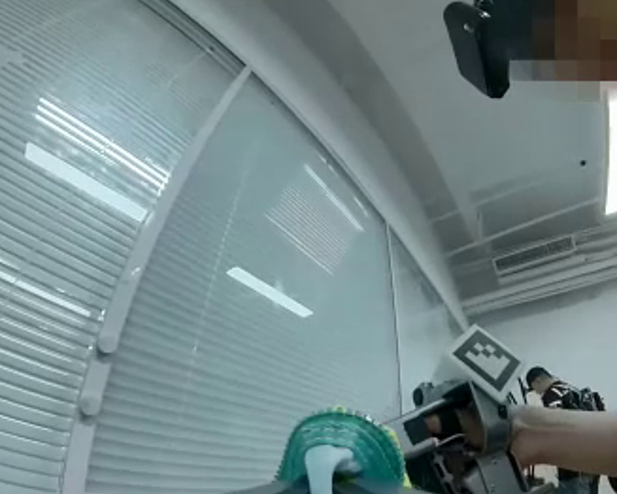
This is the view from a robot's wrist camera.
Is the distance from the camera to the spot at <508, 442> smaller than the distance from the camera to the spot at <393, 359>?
Yes
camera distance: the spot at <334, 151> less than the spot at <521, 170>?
Yes
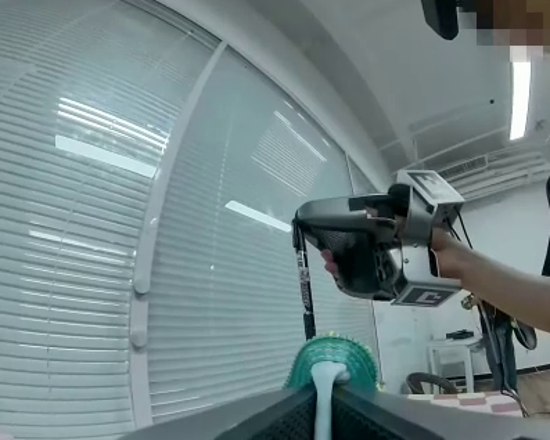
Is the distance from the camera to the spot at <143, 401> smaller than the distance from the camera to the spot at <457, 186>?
Yes
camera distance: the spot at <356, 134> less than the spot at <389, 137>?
Yes
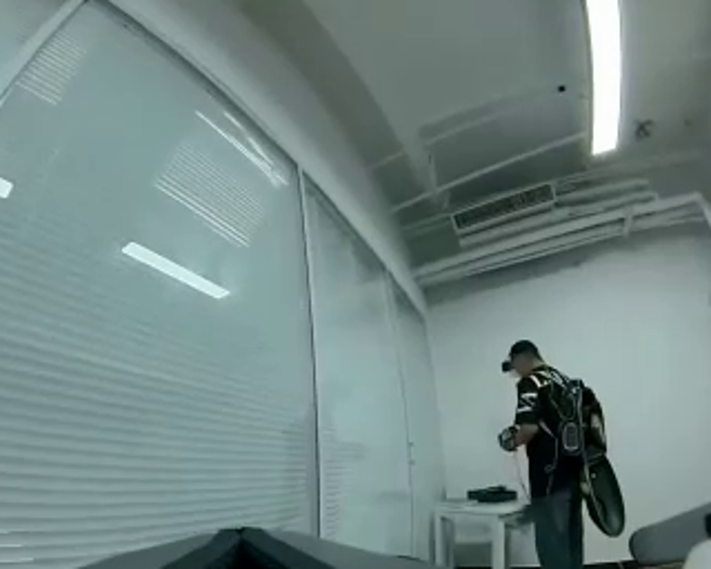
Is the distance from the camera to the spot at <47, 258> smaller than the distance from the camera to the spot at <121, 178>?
Yes
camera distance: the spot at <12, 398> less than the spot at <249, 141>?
Yes
